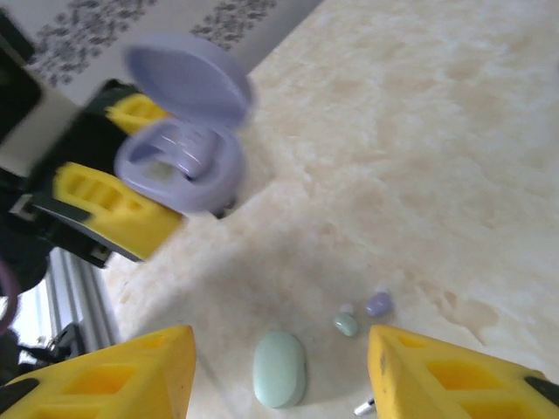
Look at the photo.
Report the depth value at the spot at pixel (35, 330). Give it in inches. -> Around 20.2 inches
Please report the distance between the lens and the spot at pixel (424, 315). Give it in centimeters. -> Around 27.0 centimeters
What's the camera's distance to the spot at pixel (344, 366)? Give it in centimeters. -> Around 27.8 centimeters
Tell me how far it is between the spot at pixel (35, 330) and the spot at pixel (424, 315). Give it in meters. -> Around 0.548 meters
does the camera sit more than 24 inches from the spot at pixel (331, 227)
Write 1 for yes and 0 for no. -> 0
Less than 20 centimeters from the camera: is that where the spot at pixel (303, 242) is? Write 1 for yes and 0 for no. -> 0
